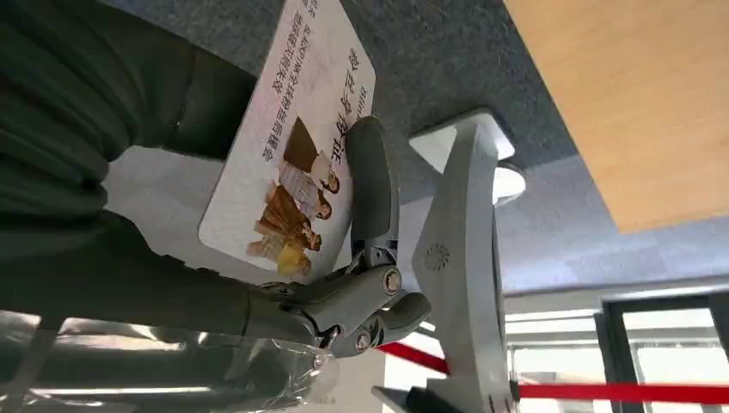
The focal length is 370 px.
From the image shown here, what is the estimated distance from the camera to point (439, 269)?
1065 mm

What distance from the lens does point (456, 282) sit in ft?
3.33

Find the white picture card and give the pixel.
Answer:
(287, 138)
